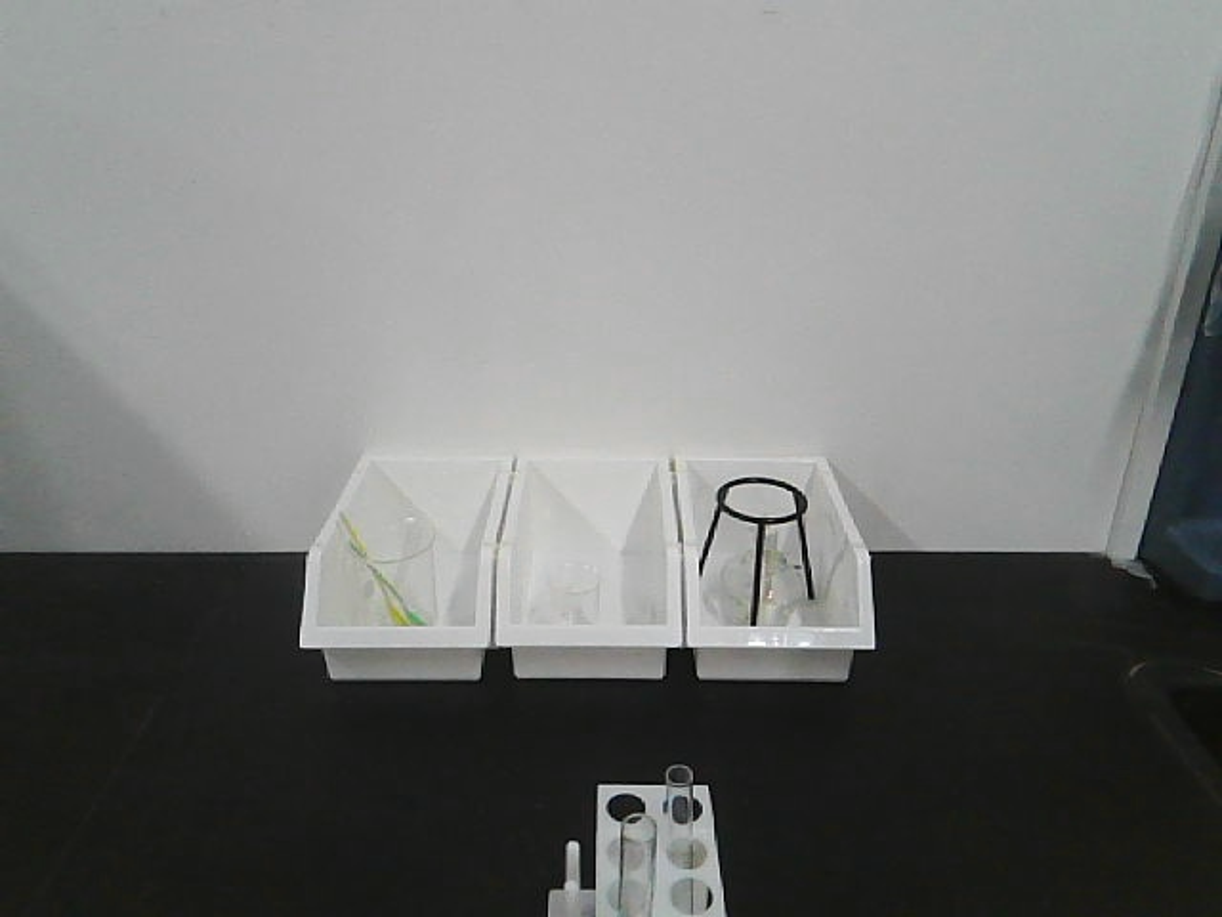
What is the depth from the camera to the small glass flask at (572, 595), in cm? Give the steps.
Physical span ≈ 5.7 cm
Opposite edges: (543, 595), (600, 595)
Apparent span = 600 − 543 = 57 px
Focal length ≈ 940 px
Distance = focal length × physical span / apparent span = 940 × 5.7 / 57 = 94.0 cm
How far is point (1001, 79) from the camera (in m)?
0.813
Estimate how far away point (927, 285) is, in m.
0.888
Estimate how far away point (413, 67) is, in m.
0.810
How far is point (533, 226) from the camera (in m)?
0.862
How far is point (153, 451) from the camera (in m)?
0.960
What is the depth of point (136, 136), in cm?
83.3
